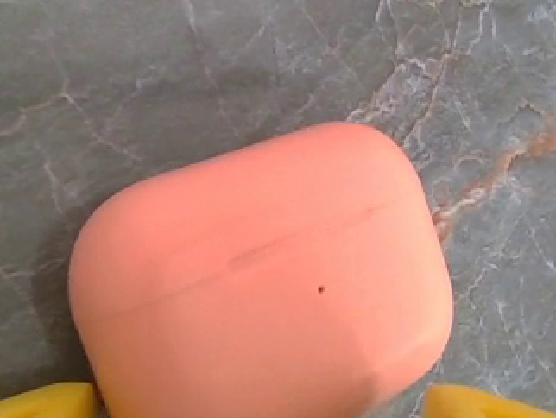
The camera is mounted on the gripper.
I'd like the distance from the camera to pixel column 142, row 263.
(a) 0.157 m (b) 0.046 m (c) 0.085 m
(c)
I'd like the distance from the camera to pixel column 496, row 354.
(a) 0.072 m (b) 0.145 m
(b)
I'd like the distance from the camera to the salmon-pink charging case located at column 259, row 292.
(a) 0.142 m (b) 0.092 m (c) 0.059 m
(b)
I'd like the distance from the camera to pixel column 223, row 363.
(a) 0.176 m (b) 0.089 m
(b)
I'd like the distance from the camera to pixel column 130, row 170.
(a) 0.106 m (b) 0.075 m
(a)
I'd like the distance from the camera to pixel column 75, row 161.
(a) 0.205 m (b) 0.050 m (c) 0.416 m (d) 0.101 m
(d)
